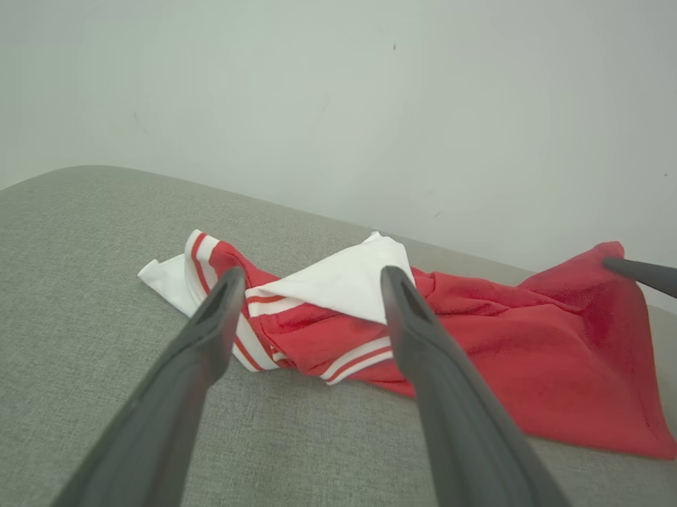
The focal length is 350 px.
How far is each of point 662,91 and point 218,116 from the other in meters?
0.768

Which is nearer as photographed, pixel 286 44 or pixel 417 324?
pixel 417 324

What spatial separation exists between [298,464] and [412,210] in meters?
0.571

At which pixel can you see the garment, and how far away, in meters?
[491,339], 0.286 meters

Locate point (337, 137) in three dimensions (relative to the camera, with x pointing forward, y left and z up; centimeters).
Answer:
(62.6, 0.3, 21.0)

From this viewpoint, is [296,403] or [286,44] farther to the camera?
[286,44]

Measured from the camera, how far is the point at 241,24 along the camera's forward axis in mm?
543

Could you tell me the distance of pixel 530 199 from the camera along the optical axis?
2.251 ft

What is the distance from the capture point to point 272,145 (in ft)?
2.061

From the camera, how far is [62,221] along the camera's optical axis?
30.1 cm

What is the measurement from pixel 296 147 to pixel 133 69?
30.9cm

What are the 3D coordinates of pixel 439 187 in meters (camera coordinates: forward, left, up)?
(0.673, -0.192, 0.126)

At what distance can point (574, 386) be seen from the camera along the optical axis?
0.908 feet

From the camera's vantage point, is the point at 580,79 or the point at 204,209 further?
the point at 580,79

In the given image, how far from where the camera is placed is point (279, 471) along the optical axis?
180mm

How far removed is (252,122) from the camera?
1.999 feet

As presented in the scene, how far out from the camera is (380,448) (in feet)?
0.681

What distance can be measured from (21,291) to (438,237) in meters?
0.662
